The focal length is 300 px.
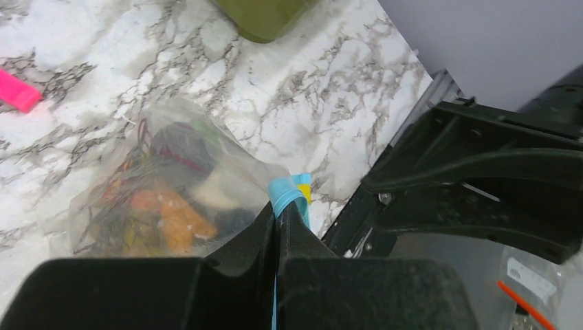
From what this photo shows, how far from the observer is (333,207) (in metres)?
0.486

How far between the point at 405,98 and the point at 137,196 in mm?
550

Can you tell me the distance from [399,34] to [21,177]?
70.6 cm

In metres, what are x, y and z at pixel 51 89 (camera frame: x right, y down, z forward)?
(-0.269, -0.089, 0.327)

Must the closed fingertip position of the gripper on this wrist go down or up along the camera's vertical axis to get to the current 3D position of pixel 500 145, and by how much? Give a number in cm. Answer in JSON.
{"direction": "up", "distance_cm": 3.3}

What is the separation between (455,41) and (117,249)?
739mm

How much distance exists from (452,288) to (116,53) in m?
0.439

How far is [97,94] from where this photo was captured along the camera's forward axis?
1.141 ft

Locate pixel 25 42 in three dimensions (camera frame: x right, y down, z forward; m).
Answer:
(-0.295, -0.138, 0.323)

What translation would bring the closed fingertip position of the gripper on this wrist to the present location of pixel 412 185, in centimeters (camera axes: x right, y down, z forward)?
(8.5, -0.8, 4.7)

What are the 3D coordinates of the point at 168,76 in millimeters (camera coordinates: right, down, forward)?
(-167, -122, 394)

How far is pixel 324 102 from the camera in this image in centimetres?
51.9

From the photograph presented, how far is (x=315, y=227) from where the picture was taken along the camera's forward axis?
0.461 metres

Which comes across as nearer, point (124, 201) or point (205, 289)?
point (205, 289)

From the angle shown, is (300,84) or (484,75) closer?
(300,84)

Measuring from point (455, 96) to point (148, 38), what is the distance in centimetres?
67.3

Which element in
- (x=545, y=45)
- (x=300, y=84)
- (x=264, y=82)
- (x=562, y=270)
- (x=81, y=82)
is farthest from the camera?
(x=562, y=270)

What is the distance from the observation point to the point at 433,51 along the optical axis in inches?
27.53

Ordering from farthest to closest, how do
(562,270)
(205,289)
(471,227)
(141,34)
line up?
(562,270) → (141,34) → (471,227) → (205,289)

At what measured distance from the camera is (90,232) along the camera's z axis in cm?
30.0

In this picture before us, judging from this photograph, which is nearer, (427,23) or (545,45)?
(545,45)

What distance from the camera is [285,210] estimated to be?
12.4 centimetres

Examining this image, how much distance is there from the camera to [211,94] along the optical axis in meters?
0.418

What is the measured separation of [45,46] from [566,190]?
0.488 metres

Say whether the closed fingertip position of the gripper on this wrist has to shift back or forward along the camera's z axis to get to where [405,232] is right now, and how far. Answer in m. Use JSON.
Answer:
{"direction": "forward", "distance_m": 0.076}

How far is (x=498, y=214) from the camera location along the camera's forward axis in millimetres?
205

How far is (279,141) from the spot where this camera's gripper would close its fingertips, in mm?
316
